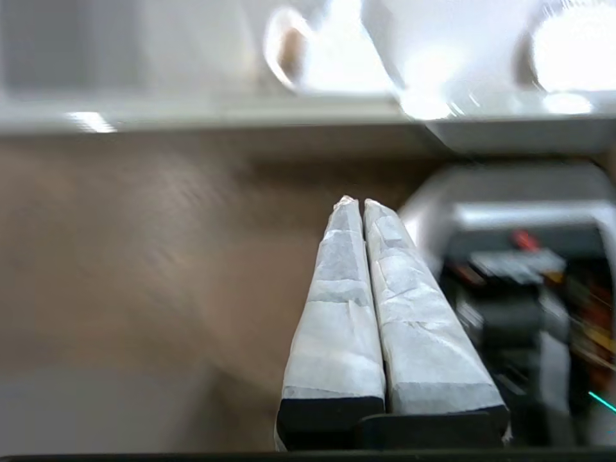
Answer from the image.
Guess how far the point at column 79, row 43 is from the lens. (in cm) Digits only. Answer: 44.6
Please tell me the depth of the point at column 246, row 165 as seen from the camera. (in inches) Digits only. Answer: 34.0
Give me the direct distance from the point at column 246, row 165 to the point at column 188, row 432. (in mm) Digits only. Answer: 508
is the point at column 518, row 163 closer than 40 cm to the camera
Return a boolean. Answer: False
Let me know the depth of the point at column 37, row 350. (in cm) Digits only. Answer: 88.3
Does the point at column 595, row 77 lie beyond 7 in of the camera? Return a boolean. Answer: True
